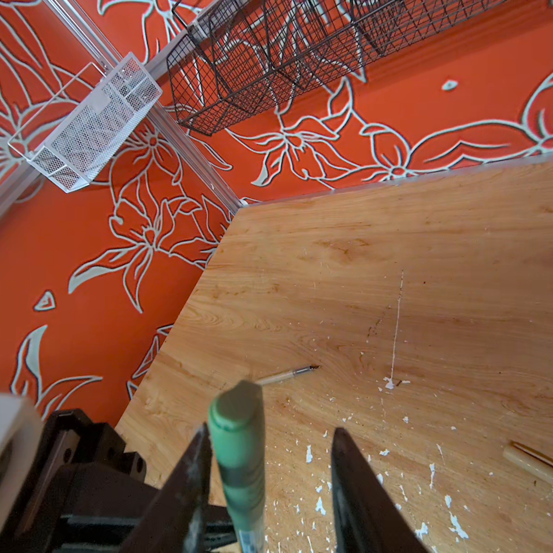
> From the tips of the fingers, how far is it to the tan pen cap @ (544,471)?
It measures 342 mm.
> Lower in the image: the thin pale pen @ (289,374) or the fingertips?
In the image, the fingertips appear lower than the thin pale pen @ (289,374).
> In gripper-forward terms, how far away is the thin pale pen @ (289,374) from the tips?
319 mm from the fingertips.
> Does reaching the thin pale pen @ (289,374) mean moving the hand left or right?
right
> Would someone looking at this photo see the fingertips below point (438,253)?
Yes.
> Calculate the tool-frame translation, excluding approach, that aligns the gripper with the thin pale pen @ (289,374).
Go 25 mm right and 280 mm down.
